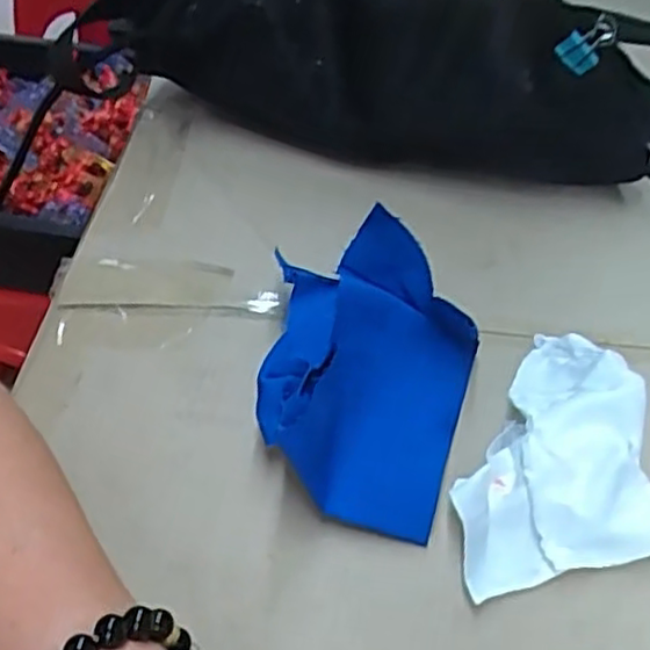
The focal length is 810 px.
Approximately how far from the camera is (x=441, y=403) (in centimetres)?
31.4

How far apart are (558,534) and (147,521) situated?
13.9cm

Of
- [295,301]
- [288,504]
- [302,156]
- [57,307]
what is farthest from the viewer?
[302,156]

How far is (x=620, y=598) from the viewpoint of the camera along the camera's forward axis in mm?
268

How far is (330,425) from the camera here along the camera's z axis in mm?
283

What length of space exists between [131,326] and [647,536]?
0.710ft

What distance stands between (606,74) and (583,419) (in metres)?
0.217

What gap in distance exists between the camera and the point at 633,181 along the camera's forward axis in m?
0.429

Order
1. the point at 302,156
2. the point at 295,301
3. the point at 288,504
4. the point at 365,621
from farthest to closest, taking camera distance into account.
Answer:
the point at 302,156
the point at 295,301
the point at 288,504
the point at 365,621

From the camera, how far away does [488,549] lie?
0.268m

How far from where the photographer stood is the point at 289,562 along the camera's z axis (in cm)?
26.8

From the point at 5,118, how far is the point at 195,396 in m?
0.492

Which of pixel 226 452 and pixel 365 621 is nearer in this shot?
pixel 365 621

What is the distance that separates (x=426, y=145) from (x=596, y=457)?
21.4 centimetres

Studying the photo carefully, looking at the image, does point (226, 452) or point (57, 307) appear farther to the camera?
point (57, 307)

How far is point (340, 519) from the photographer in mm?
275

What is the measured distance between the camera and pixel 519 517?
27.5 centimetres

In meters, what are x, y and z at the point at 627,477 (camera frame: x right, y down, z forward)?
(0.102, 0.051, 0.277)

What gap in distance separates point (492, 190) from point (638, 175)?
75 mm

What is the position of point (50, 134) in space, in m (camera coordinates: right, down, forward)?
(-0.250, -0.174, 0.733)

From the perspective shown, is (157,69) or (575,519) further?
(157,69)

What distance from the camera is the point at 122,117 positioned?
724 millimetres

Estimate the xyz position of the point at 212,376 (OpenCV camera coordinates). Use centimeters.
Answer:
(-4.5, 2.1, 32.5)
